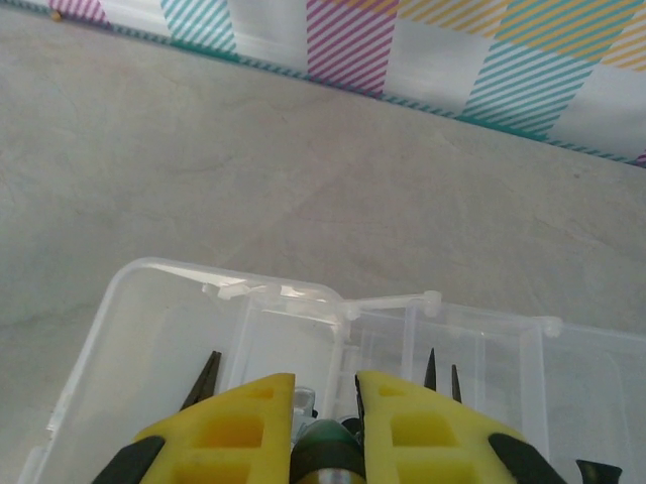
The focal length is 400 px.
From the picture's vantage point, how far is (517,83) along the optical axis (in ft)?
1.193

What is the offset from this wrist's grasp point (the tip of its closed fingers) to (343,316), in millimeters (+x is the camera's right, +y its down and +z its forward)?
(13, 7, 137)

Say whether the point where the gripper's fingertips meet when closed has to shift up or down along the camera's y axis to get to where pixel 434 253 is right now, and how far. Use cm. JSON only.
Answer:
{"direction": "up", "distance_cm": 2.6}

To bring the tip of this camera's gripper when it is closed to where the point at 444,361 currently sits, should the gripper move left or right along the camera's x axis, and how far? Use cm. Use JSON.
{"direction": "right", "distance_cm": 6.1}

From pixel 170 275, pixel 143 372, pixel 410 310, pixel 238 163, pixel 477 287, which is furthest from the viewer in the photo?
pixel 238 163

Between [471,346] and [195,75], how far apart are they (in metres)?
0.396

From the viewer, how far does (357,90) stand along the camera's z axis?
435 millimetres

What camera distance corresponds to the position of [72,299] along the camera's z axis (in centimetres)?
32.3

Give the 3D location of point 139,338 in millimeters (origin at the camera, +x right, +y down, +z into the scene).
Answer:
(-140, 74, 309)

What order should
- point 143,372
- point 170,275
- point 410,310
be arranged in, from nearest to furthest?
point 410,310, point 170,275, point 143,372

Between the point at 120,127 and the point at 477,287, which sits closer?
the point at 477,287

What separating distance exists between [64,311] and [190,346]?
0.368 feet

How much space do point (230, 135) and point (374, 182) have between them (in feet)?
0.498

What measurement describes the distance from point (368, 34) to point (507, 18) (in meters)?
0.120

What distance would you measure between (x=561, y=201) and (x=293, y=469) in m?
0.377

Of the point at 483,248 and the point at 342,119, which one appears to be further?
the point at 342,119

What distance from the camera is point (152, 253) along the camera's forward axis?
1.119 ft

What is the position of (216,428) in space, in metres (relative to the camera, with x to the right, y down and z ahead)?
(-0.018, 0.033, 0.070)

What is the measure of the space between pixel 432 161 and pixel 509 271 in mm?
125

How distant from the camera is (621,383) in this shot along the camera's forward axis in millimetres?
293

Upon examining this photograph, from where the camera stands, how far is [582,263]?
33.5cm

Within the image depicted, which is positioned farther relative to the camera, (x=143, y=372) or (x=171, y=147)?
(x=171, y=147)

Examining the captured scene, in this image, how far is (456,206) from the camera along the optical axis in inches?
14.17

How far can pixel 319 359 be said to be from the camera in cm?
29.9

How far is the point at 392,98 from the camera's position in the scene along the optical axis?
42.9cm

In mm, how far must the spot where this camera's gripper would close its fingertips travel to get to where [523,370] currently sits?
136

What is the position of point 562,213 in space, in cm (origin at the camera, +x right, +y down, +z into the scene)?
(22.1, -2.7, 35.6)
